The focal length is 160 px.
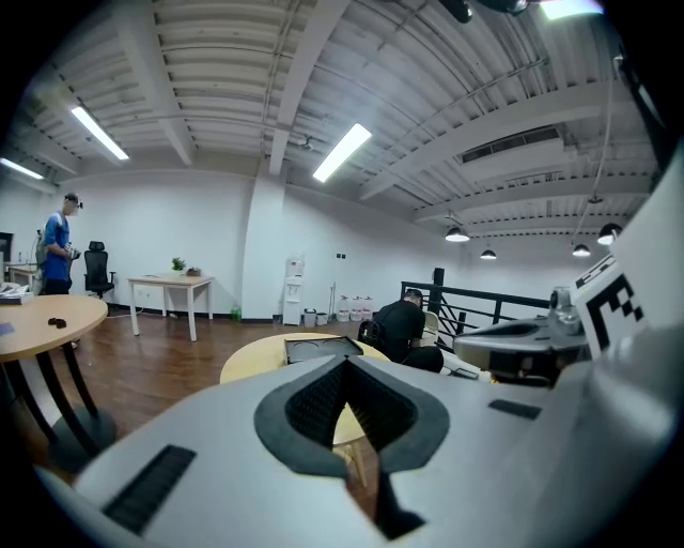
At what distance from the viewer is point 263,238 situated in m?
2.51

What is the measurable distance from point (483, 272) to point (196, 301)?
7610mm

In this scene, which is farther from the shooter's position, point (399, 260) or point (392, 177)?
point (399, 260)

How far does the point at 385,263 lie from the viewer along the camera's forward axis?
383.4 cm

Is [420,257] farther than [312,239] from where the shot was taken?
Yes

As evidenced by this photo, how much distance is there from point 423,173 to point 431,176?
161mm

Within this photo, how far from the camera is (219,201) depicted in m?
2.27

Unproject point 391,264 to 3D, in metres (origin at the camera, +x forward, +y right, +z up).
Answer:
(3.919, 1.175, 0.269)

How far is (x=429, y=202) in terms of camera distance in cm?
351.1

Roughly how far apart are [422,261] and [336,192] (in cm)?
305.7

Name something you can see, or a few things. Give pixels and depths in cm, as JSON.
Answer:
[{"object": "box", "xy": [317, 348], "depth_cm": 51.7}]

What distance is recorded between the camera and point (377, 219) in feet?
12.07

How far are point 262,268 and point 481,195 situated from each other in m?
4.54

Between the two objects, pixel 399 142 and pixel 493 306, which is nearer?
pixel 399 142

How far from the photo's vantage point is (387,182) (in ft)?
8.39

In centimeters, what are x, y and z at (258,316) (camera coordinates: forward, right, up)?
(253.3, -147.9, -69.6)

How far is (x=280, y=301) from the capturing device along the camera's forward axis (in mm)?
2855

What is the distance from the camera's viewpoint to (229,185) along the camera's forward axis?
2308 mm
